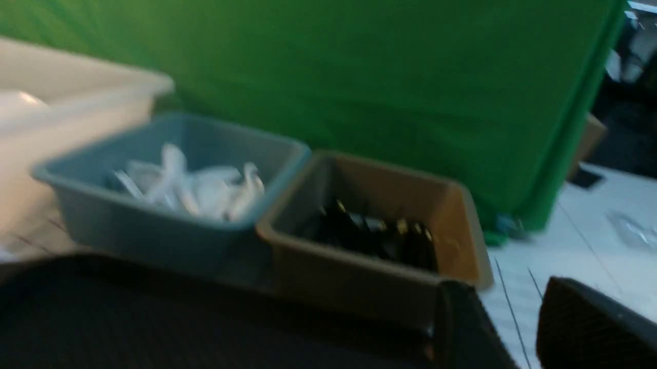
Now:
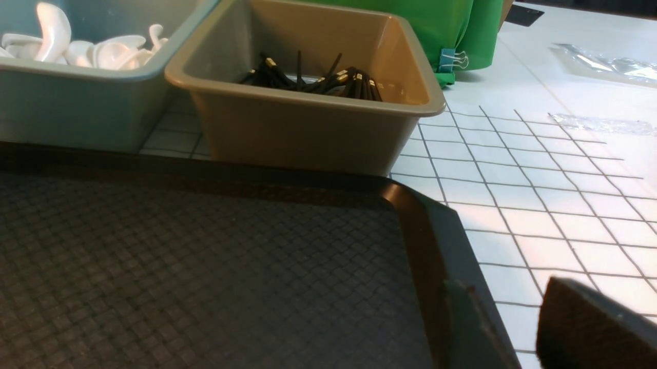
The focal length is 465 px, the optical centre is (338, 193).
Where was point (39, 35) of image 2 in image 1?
[158, 165]
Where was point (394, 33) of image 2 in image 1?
[454, 198]
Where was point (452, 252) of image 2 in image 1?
out of view
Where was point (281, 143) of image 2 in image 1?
[339, 294]
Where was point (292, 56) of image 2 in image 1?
[360, 202]
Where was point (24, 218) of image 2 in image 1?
[119, 333]
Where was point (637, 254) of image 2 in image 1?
out of view
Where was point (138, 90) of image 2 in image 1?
[230, 235]
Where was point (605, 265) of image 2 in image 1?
out of view
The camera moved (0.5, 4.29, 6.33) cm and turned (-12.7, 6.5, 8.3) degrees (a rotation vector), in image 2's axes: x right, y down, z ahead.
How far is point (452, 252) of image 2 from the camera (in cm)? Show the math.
Same point in image 1: out of view, so can't triangulate
Depth by eye ≈ 32.6 cm
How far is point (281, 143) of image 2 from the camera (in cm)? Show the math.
Same point in image 1: (339, 294)
Lens distortion: small
With the camera's turn undone = (339, 294) rotated by (12.7, -6.5, -8.3) degrees = (294, 192)
Disparity in y = 192 - 143 = 49 px
Pixels from centre = 192 - 193 = -1 px
Depth = (focal length · move down - pixels from centre · move ahead) / disparity = (465 · 4.29 - (-1) · 6.33) / 49 = (1994.85 - (-6.33)) / 49 = 2001.18 / 49 = 40.8 cm
